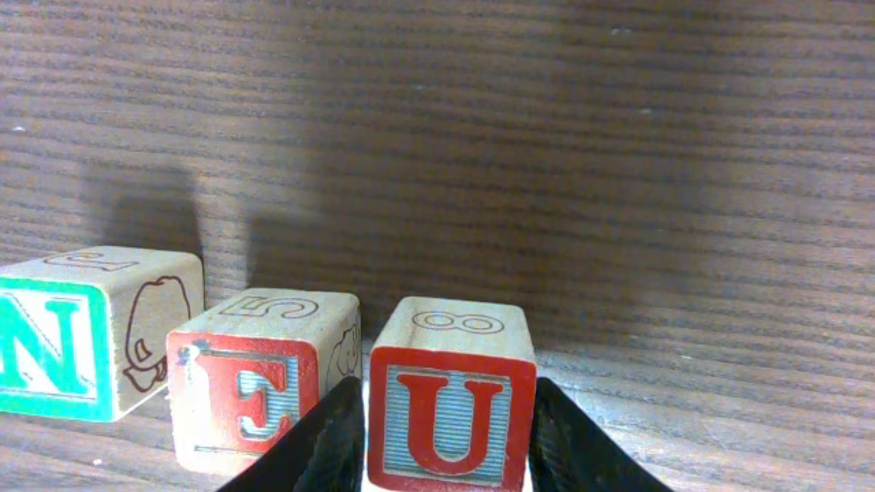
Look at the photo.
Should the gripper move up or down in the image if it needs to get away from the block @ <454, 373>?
down
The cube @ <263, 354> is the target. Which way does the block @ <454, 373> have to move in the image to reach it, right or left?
left
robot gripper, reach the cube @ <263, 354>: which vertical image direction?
up
